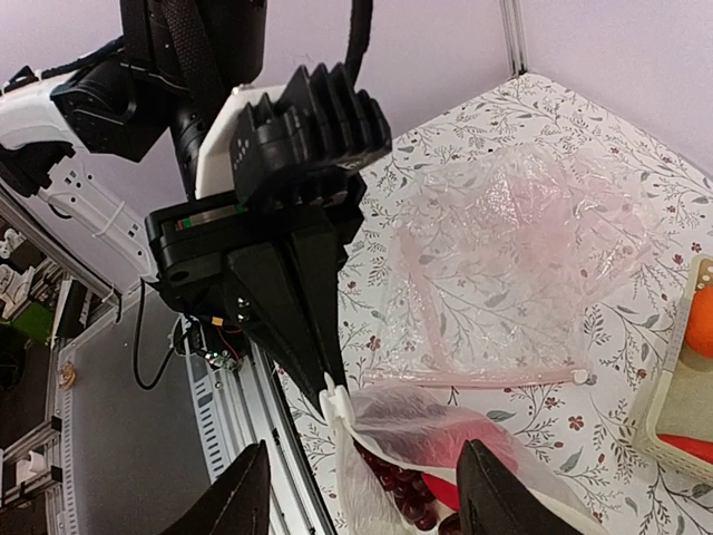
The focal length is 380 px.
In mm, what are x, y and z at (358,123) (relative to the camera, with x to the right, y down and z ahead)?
(0, -33, 84)

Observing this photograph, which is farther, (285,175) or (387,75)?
(387,75)

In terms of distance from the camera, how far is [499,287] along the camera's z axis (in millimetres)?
446

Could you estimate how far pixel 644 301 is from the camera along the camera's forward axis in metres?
0.36

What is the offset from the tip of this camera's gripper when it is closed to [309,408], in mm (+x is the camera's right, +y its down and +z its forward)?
(-61, 121, 344)

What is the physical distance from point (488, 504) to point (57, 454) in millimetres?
835

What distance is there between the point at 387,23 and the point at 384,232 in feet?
1.26

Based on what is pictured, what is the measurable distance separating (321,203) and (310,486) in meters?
0.35

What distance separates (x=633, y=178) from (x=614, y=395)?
1.089 ft

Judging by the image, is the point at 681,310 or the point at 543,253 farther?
the point at 543,253

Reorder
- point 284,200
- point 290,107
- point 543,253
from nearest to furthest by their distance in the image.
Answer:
point 290,107, point 284,200, point 543,253

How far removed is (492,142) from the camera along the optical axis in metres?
0.60

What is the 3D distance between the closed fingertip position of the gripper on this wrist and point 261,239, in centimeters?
9.0

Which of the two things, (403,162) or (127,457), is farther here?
(403,162)

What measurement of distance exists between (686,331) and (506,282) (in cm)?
22.9

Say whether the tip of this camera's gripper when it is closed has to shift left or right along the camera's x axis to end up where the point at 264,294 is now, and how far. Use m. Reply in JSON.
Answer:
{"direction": "left", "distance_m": 0.037}

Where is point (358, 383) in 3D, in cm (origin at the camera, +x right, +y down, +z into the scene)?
(0.0, 14.1, 43.7)

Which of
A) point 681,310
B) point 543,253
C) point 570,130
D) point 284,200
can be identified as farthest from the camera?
point 570,130

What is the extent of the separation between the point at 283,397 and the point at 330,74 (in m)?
0.44

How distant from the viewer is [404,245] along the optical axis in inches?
21.01

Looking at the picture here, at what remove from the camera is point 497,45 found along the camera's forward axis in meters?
0.70

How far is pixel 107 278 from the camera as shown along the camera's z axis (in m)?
0.67

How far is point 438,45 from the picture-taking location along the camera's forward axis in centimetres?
65.2

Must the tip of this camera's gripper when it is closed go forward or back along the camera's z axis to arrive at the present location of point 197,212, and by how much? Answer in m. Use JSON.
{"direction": "forward", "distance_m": 0.049}

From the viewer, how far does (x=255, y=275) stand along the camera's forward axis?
141mm

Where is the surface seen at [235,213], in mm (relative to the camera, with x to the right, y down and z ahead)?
(-49, -21, 147)

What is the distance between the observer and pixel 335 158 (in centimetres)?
8.6
